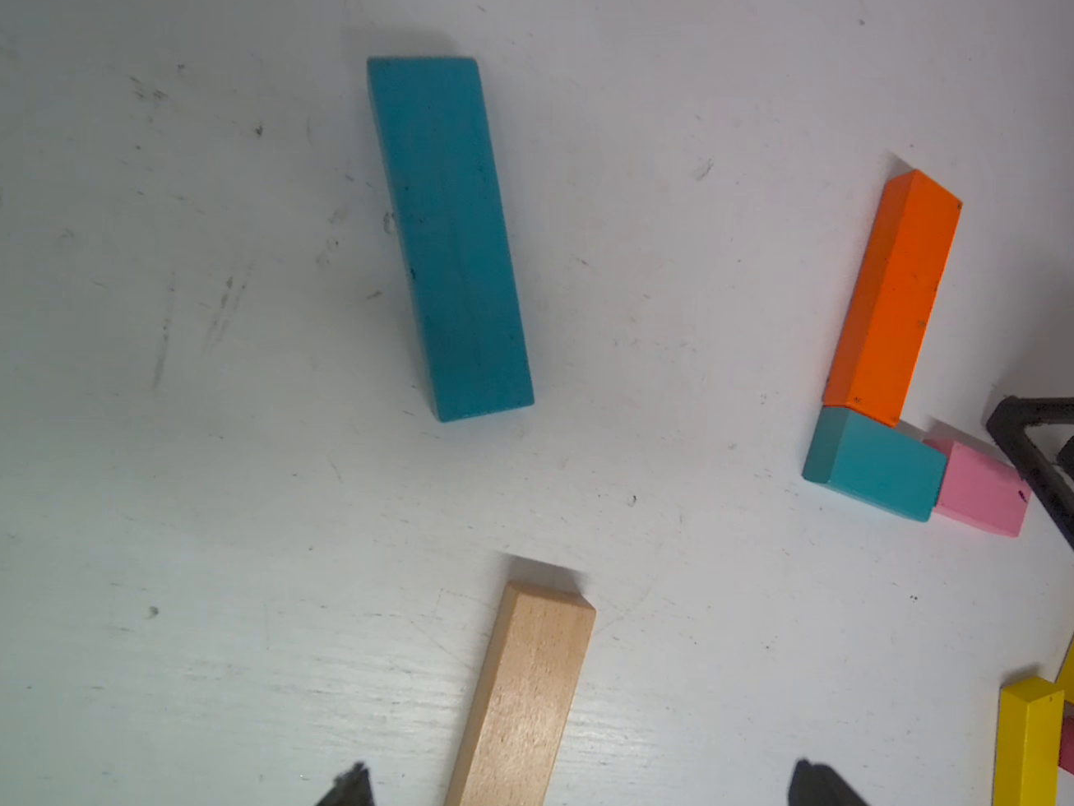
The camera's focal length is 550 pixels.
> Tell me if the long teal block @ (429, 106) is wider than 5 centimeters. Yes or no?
No
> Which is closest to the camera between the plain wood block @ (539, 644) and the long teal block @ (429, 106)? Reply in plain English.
Weighing the plain wood block @ (539, 644) against the long teal block @ (429, 106) for camera distance, the nearer is the long teal block.
